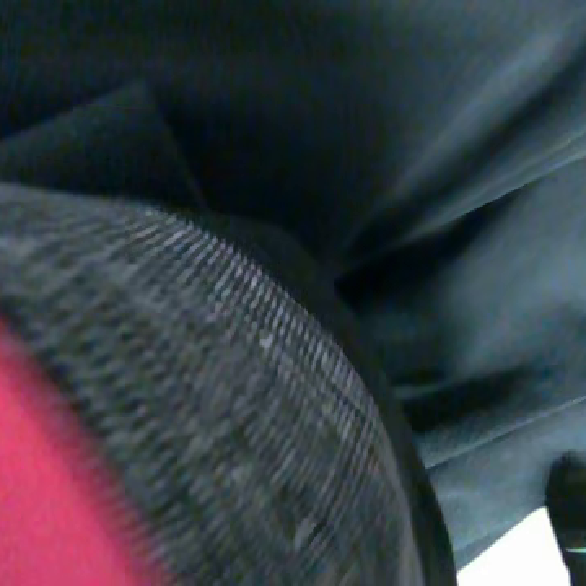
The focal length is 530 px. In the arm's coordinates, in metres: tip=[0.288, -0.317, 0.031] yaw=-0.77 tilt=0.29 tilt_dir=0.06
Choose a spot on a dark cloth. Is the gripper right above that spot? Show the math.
Dark cloth: pixel (396, 127)
Spot straight below the gripper: (305, 399)
Gap right in the image ≈ 0.020 m
Gap up in the image ≈ 0.063 m
Image right, in the arm's axes = (cos(yaw), sin(yaw)) = (cos(-0.77), sin(-0.77)) = (0.718, -0.696)
Image up, in the arm's axes = (-sin(yaw), cos(yaw)) = (0.696, 0.718)
Move = gap right * image right + gap up * image up = 0.020 * (0.718, -0.696) + 0.063 * (0.696, 0.718) = (0.058, 0.031) m
New position = tip + move = (0.288, -0.317) + (0.058, 0.031) = (0.346, -0.286) m
Length of the move = sqrt(0.058^2 + 0.031^2) = 0.066 m
Lined up (within 0.02 m)? 0.066 >= 0.02, so no
